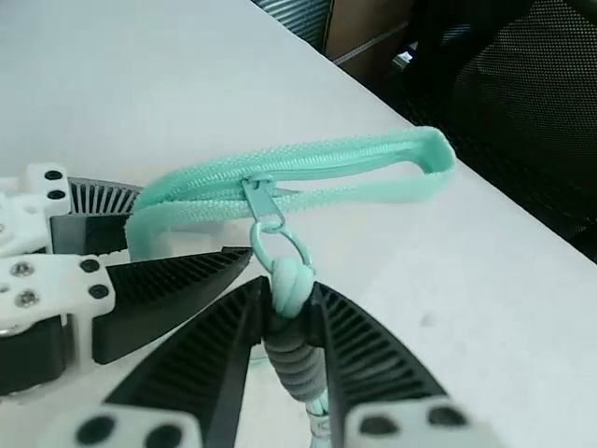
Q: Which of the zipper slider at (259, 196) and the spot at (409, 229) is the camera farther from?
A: spot at (409, 229)
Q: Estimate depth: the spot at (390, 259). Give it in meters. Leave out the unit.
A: 0.396
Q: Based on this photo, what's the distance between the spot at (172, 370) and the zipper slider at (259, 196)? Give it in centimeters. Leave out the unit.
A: 8.4
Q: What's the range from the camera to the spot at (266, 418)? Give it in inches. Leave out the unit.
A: 11.7
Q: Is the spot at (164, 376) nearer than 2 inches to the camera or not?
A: no
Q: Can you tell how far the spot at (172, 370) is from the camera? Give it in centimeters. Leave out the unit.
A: 8.9
